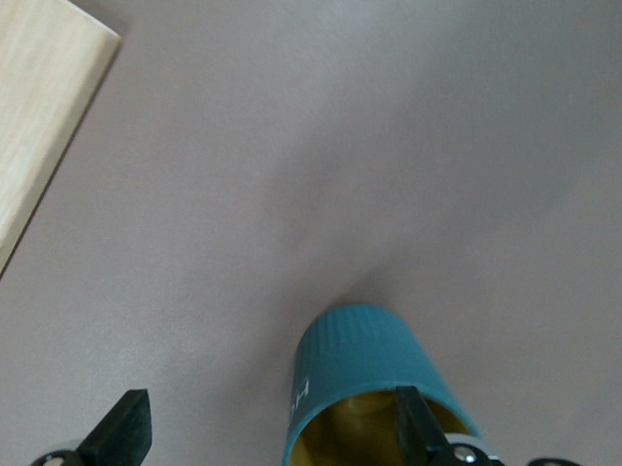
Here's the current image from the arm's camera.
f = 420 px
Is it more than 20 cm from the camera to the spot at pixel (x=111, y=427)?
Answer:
No.
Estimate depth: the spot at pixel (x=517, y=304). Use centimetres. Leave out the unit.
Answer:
25
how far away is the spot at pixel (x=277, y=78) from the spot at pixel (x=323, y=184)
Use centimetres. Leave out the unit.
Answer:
6
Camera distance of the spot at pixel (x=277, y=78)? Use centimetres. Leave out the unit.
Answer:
23
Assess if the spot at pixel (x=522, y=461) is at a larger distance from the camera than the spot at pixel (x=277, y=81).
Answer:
Yes.
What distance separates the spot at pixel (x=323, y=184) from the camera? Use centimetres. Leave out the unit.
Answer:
24
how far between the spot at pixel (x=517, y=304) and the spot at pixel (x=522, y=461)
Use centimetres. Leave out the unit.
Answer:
11
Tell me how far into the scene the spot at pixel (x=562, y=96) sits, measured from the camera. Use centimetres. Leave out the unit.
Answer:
23
